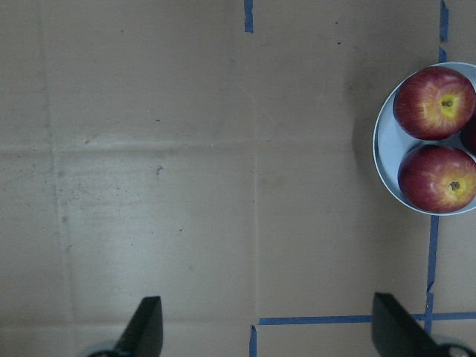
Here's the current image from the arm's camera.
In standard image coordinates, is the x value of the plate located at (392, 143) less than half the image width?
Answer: no
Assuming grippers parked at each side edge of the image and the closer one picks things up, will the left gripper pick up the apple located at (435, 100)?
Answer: no
